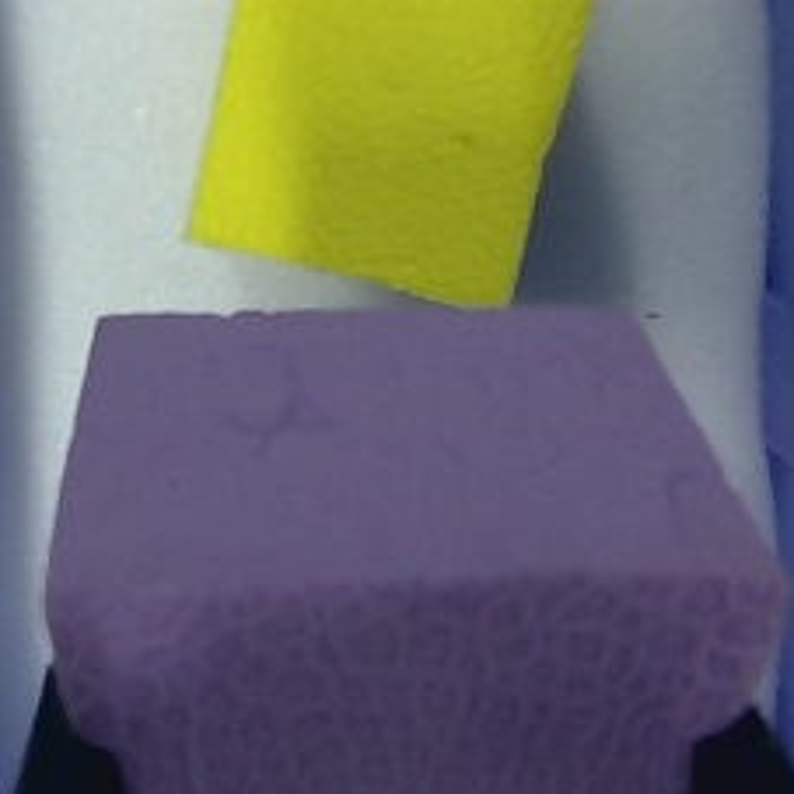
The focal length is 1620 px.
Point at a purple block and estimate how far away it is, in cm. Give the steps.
Position in the image: (414, 585)
Edge pixels: (57, 655), (767, 655)
Apparent size = 767 − 57 = 710 px
Actual size ≈ 5.8 cm
Distance from the camera = focal length × actual size ÷ apparent size = 1620 × 5.8 ÷ 710 = 13.2 cm
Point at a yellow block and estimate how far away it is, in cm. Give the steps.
Position in the image: (400, 68)
Edge pixels: (226, 67), (549, 147)
Apparent size = √((549 − 226)² + (147 − 67)²) = 333 px
Actual size ≈ 5.7 cm
Distance from the camera = focal length × actual size ÷ apparent size = 1620 × 5.7 ÷ 333 = 27.7 cm
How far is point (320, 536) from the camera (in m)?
0.135
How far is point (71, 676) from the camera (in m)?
0.131
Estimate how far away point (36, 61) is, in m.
0.342
